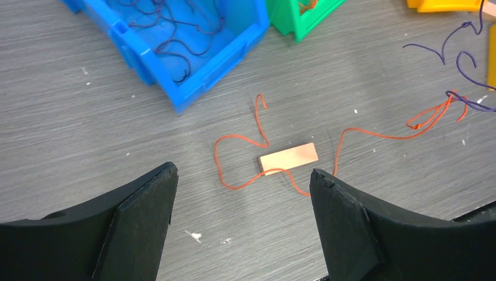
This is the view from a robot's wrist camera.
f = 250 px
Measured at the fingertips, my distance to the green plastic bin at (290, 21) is 26.2 centimetres.
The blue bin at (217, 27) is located 26.7 centimetres from the end effector's fingertips.
